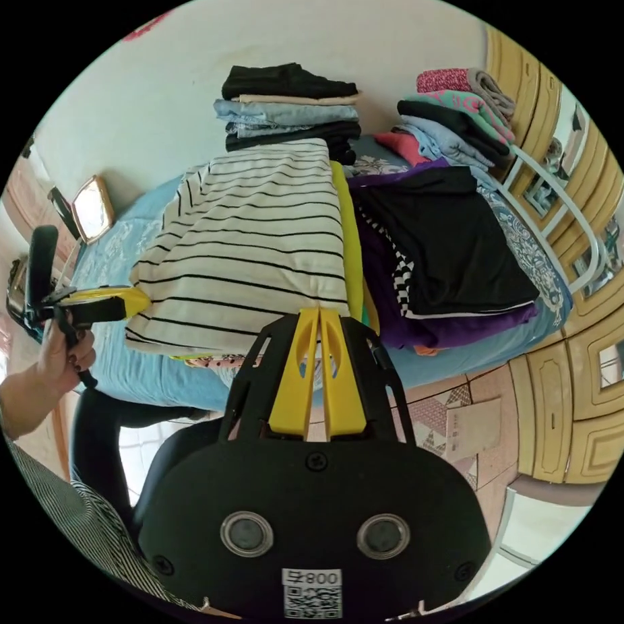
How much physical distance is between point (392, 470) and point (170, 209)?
45.1 cm

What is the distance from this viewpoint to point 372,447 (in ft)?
0.152

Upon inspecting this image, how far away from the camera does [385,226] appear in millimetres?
321

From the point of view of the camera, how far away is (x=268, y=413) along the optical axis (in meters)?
0.063

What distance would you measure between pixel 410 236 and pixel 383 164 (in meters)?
0.746

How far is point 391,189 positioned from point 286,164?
276 millimetres

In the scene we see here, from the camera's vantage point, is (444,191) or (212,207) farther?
(444,191)

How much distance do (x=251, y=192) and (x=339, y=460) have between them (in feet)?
1.275

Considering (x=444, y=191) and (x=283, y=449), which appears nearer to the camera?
(x=283, y=449)

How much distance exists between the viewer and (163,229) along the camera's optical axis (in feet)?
0.860

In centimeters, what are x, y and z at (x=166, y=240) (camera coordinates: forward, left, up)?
(25.7, 25.0, 12.3)

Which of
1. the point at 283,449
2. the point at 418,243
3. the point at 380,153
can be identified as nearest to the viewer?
the point at 283,449

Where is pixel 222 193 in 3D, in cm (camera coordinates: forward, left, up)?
(30.4, 17.6, 22.9)

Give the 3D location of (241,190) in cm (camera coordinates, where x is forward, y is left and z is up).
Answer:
(30.5, 13.6, 23.1)

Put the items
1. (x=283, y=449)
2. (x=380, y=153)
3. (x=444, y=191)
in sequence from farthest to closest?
(x=380, y=153) > (x=444, y=191) > (x=283, y=449)

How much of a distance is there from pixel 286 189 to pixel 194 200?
19.0cm

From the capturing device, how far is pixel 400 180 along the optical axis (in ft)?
1.464

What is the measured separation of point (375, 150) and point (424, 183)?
0.638 meters

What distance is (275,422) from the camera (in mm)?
61

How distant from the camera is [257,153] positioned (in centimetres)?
33.4

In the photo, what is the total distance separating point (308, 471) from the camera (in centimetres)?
4.1

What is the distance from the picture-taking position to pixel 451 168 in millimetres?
407

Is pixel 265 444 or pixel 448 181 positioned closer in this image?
pixel 265 444
